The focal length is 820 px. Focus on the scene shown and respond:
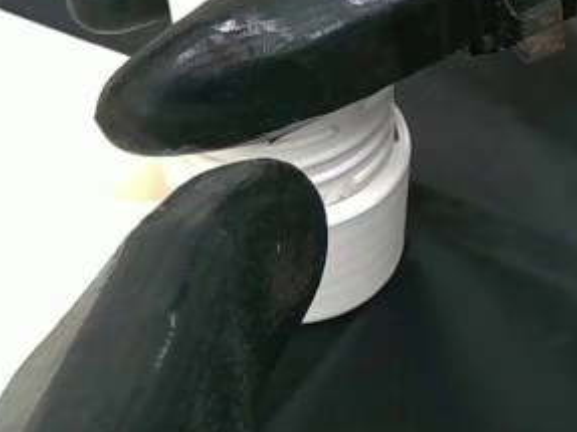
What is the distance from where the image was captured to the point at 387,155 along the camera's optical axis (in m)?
0.18

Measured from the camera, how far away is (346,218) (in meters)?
0.18

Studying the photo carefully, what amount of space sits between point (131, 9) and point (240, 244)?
4.34 inches

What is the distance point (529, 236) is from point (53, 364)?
192mm

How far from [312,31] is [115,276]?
0.202 ft

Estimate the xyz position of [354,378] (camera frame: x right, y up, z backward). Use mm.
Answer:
(17, -41, -212)

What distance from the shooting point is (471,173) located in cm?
25.3

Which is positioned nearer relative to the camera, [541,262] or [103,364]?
[103,364]

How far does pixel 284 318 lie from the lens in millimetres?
93

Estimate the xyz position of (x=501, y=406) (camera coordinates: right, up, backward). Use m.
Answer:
(0.053, -0.048, -0.202)

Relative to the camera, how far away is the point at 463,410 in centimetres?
20.3

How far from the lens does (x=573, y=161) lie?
25.2 centimetres

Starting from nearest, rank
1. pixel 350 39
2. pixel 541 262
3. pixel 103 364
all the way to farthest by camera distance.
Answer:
pixel 103 364 < pixel 350 39 < pixel 541 262

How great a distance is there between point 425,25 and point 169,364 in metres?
0.08

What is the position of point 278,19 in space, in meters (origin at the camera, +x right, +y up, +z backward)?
(-0.002, 0.029, -0.121)

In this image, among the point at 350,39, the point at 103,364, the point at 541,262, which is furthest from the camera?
the point at 541,262

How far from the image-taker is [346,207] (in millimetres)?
180

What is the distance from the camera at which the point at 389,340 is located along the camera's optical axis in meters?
0.22

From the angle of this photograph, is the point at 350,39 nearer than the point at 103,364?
No

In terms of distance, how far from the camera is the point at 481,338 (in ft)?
0.71

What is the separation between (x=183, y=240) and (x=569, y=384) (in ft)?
0.52
